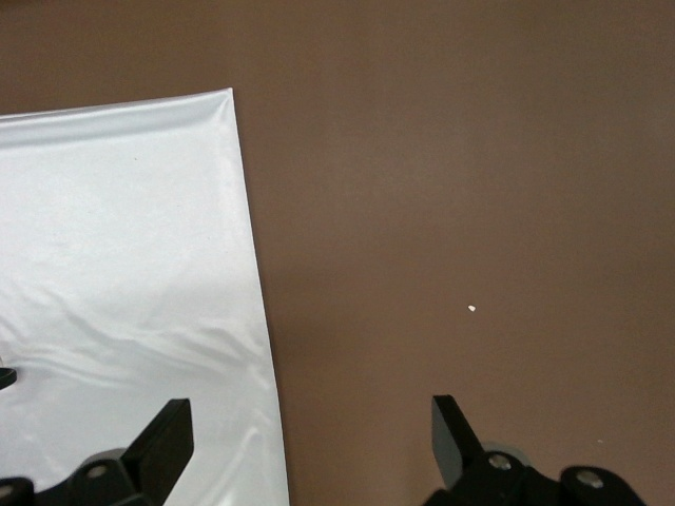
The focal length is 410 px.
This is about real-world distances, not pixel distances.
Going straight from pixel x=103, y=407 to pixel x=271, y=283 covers 0.312 m.
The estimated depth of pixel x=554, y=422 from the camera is 0.622 m.
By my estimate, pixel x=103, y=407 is 0.599 m from the camera.
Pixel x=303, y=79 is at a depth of 0.570 m.
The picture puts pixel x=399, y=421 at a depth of 0.615 m.
